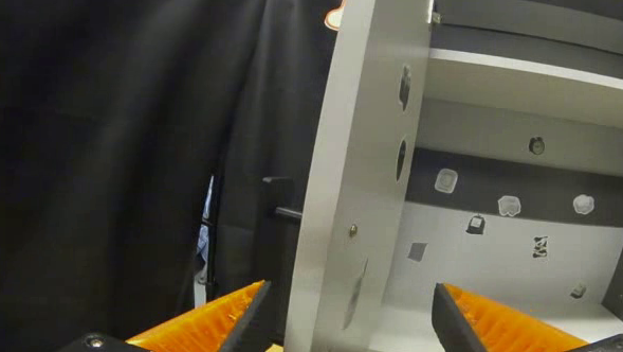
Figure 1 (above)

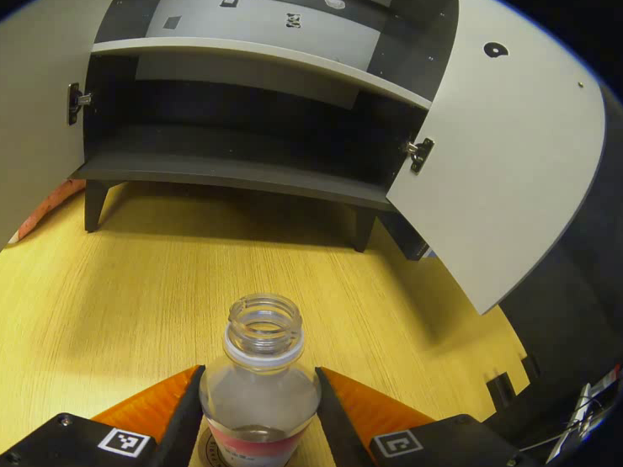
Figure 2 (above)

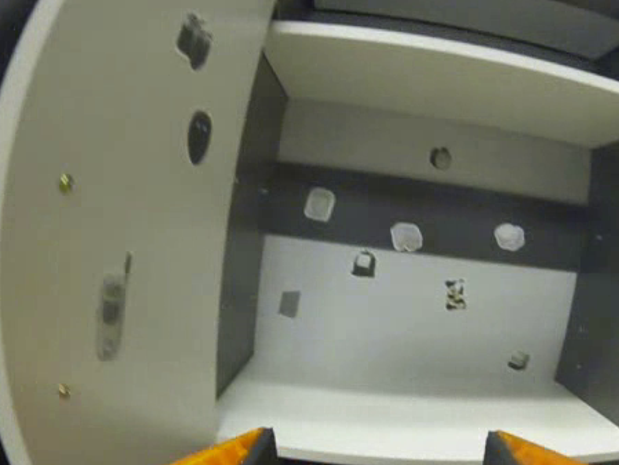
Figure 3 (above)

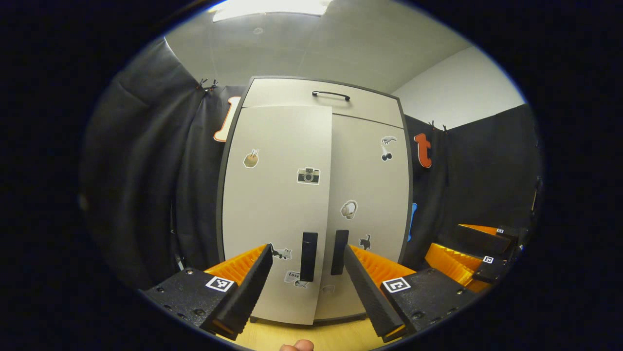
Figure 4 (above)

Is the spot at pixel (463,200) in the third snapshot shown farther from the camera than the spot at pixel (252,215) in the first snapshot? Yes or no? No
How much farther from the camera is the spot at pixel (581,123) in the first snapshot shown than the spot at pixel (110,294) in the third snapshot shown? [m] 0.311 m
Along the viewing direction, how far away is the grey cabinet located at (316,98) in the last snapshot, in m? About 0.380 m
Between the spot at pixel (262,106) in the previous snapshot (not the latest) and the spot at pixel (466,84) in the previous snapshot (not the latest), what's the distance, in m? About 0.234 m
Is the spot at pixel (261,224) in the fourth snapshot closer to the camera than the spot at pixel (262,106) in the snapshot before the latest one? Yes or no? Yes
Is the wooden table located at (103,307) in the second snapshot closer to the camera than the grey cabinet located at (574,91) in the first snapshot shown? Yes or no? Yes
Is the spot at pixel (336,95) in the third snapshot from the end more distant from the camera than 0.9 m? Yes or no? No
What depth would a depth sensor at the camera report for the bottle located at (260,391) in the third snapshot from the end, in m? About 0.092 m
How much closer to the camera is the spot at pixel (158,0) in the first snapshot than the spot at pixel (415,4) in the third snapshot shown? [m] 0.099 m
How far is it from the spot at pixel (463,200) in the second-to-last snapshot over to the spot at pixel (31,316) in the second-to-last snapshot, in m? About 0.594 m
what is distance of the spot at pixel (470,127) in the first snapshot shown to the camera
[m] About 0.586 m
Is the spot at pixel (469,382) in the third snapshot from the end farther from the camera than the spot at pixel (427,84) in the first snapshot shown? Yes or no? No
